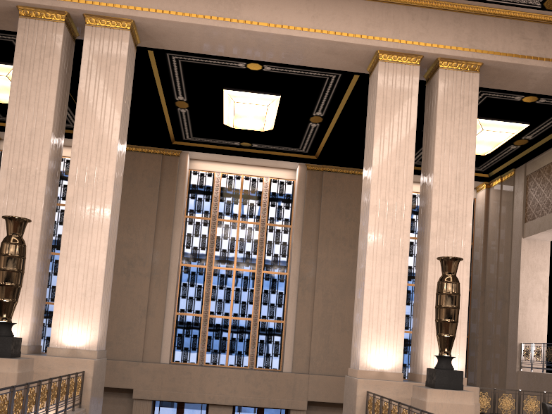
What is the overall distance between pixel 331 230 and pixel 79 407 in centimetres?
946

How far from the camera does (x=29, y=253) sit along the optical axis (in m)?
9.51

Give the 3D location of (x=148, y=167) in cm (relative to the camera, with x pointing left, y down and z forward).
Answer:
(337, -103, 1681)

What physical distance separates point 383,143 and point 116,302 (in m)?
8.85

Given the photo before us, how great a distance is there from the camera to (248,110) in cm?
1361

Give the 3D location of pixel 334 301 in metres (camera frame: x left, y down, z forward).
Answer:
(-1.56, 2.53, 16.44)

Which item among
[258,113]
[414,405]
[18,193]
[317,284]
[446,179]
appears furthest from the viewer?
[317,284]

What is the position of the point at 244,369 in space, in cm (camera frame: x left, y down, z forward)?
(81, 416, 1554)

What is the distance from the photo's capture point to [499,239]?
1645 centimetres

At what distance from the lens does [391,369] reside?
958 centimetres

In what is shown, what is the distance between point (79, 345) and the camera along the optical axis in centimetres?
926

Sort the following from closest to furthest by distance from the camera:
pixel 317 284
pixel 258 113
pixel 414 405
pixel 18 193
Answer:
pixel 414 405
pixel 18 193
pixel 258 113
pixel 317 284

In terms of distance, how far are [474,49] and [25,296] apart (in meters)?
8.19

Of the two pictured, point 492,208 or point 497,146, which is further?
point 492,208

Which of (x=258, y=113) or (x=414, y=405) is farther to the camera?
(x=258, y=113)

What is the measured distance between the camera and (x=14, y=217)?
8187 mm

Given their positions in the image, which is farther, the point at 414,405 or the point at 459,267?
the point at 459,267

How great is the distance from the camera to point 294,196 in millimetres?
17552

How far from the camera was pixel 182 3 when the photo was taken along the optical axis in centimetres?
1038

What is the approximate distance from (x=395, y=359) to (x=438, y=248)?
6.35 feet

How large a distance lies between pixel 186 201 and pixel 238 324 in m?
3.69

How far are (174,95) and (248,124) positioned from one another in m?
1.78

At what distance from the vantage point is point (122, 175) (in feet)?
34.4
